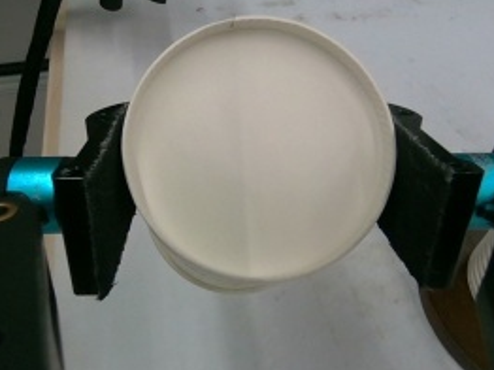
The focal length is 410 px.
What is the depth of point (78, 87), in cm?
36.1
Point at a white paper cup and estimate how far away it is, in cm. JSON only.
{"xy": [259, 131], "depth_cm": 9.3}
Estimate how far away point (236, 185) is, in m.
0.09
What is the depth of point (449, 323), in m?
0.20
